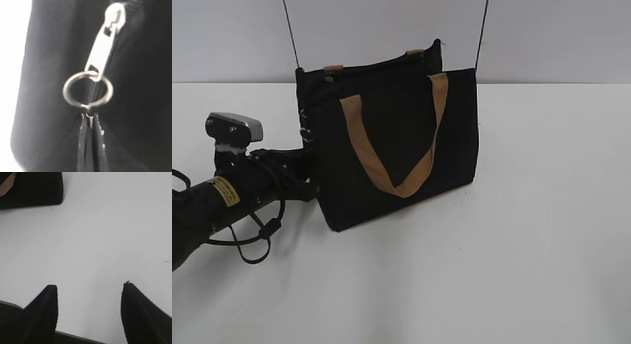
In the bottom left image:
**Find: distance between gripper tips and the bag seen at [25, 192].
[a] 0.306 meters [b] 0.102 meters [c] 0.177 meters [d] 0.530 meters**
a

